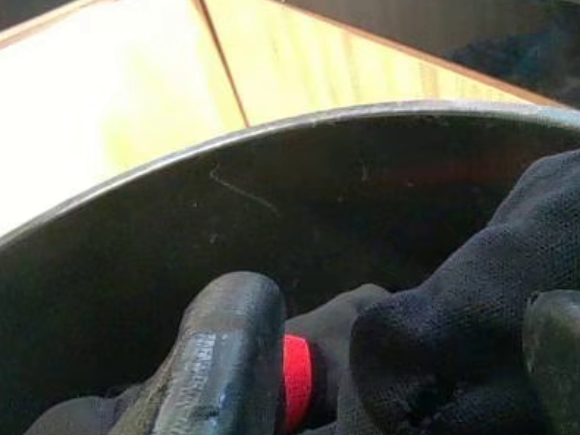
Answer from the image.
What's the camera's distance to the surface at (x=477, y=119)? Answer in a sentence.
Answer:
The camera is separated from the surface at (x=477, y=119) by 18.3 centimetres.
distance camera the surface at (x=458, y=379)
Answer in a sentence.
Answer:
The camera's distance to the surface at (x=458, y=379) comes out to 10.8 centimetres.
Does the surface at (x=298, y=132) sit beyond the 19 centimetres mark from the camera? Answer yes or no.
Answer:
yes
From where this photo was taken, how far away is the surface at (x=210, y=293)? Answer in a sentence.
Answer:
The surface at (x=210, y=293) has a depth from the camera of 9.8 centimetres.
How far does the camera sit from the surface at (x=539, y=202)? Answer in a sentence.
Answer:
The camera sees the surface at (x=539, y=202) at a depth of 11.2 centimetres.
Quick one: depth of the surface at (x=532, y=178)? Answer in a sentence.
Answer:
The estimated depth of the surface at (x=532, y=178) from the camera is 12.3 centimetres.
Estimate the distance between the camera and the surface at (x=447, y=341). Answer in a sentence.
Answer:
The camera is separated from the surface at (x=447, y=341) by 10.8 centimetres.
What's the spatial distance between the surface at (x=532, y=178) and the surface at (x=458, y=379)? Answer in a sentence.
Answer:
The straight-line distance between the surface at (x=532, y=178) and the surface at (x=458, y=379) is 4.6 centimetres.
